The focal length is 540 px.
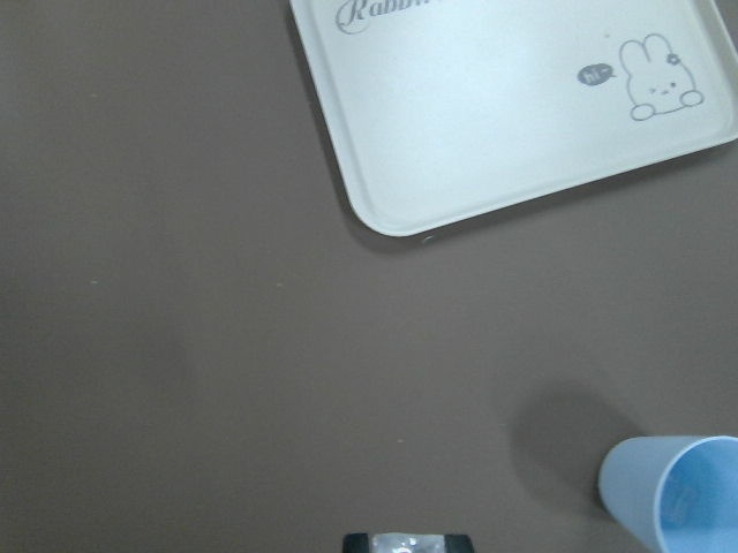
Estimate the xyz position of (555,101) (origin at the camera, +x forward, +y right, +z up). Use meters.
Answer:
(0.391, 0.135, 0.130)

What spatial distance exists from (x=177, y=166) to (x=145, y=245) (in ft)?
0.191

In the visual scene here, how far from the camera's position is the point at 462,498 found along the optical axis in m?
0.340

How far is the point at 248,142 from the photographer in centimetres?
37.1

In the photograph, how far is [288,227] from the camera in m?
0.363

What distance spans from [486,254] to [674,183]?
0.150 metres

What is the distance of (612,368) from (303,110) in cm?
27.7

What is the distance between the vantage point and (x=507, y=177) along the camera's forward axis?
0.378 meters

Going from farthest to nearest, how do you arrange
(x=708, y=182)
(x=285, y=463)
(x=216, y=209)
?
(x=708, y=182), (x=216, y=209), (x=285, y=463)

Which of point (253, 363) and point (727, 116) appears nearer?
point (253, 363)

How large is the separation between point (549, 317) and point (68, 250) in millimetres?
322

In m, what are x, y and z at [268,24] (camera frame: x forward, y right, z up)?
(0.388, -0.073, 0.185)

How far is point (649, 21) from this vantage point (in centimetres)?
40.7

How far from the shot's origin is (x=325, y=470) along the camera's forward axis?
33.8cm

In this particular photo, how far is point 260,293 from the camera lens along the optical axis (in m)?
0.354

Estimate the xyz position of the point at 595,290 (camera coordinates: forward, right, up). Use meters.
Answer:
(0.369, 0.156, -0.008)

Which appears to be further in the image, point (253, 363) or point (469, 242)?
point (469, 242)

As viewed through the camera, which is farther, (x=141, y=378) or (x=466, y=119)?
(x=466, y=119)

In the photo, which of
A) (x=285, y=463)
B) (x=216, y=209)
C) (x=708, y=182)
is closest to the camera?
(x=285, y=463)

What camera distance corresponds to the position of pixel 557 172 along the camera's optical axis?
0.381 m

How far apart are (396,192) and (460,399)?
0.146 meters

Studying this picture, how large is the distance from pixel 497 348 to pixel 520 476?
0.083 m

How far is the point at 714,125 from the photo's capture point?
395 millimetres
